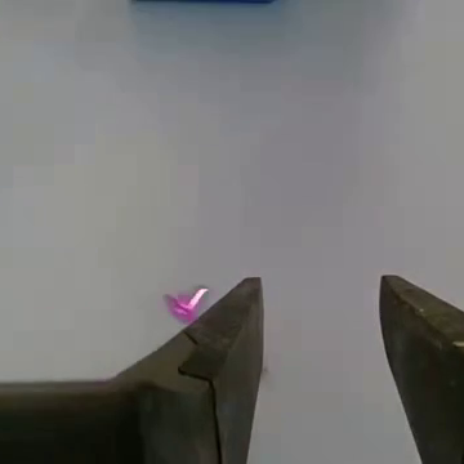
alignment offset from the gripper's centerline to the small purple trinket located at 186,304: Left 63 millimeters; down 63 millimeters.
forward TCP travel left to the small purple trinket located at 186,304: 108 millimeters.
